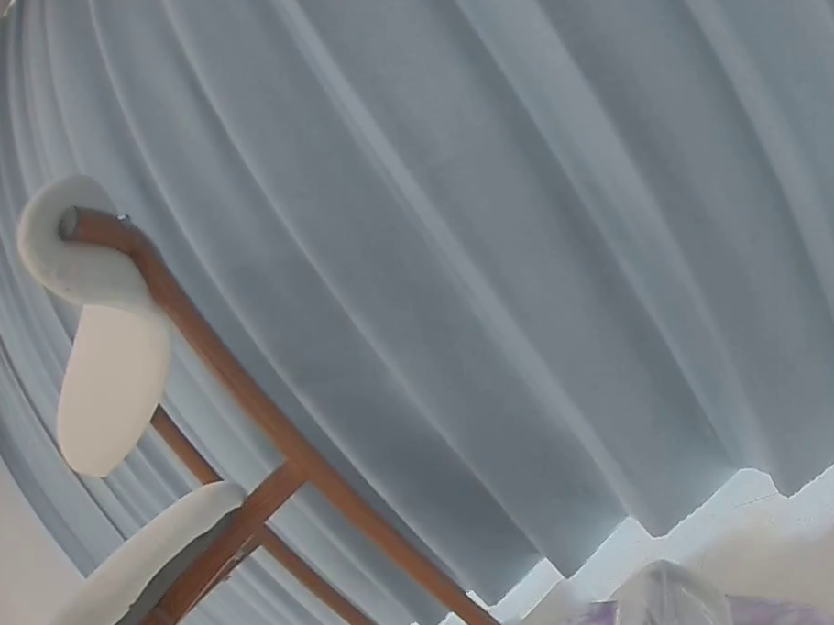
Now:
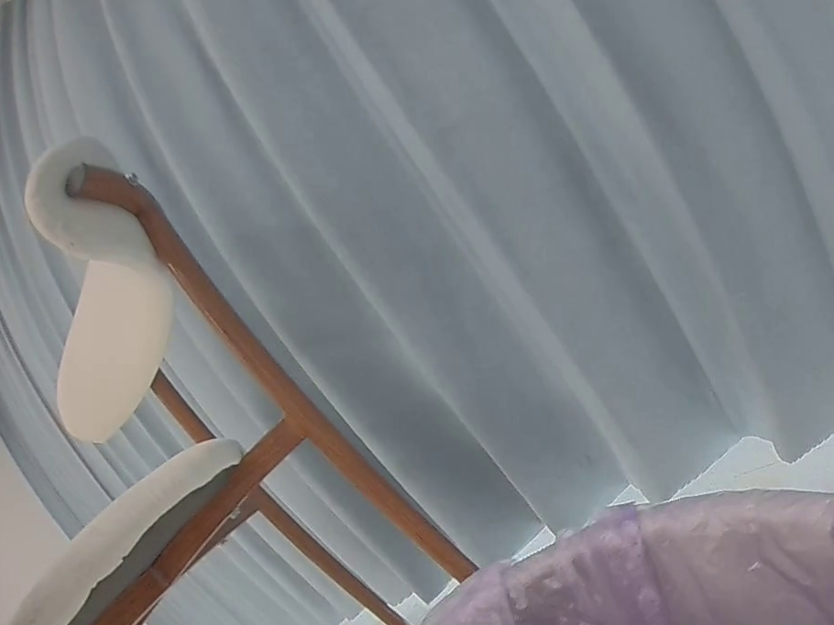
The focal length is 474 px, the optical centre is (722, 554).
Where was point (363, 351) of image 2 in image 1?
[361, 386]
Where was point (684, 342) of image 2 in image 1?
[680, 377]
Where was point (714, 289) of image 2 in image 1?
[709, 328]
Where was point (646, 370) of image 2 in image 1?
[643, 406]
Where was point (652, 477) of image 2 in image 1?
[651, 511]
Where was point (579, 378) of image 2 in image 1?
[576, 415]
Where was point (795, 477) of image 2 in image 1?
[791, 510]
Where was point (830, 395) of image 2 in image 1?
[826, 428]
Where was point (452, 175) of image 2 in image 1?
[446, 214]
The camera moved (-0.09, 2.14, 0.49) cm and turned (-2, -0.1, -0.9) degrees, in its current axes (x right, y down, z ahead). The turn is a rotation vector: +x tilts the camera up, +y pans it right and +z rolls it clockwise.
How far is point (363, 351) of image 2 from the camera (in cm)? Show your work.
Match in image 1: (361, 386)
Lens distortion: too large to triangulate
Depth ≈ 55.4 cm
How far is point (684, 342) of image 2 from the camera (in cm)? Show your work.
Match in image 1: (680, 377)
Lens distortion: too large to triangulate
Depth ≈ 55.4 cm
